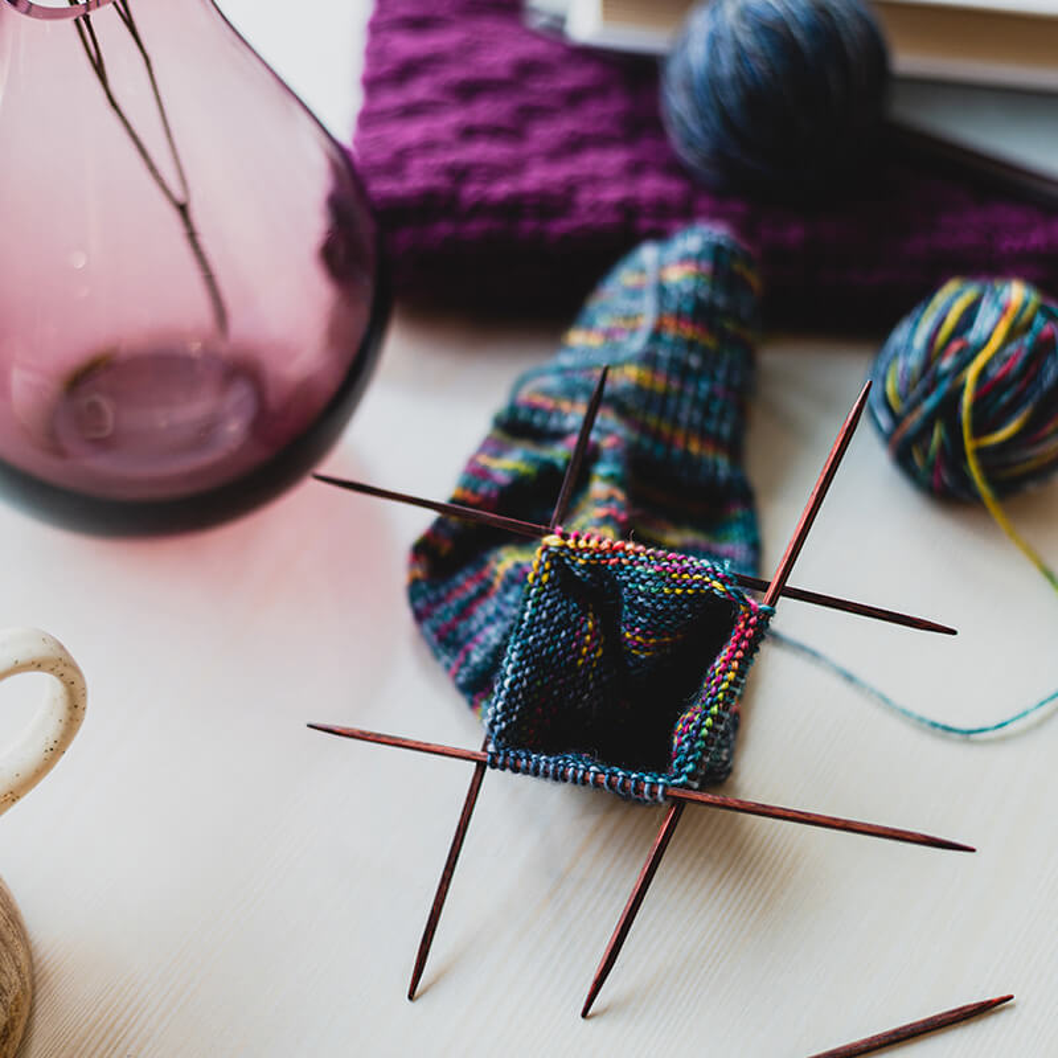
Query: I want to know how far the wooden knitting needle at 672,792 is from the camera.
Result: 36.7 cm.
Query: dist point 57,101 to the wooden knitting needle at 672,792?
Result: 20.5 cm.
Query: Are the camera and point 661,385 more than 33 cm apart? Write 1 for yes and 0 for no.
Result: 1
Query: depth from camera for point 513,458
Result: 45.4 cm.
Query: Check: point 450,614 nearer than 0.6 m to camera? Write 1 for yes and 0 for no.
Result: 1
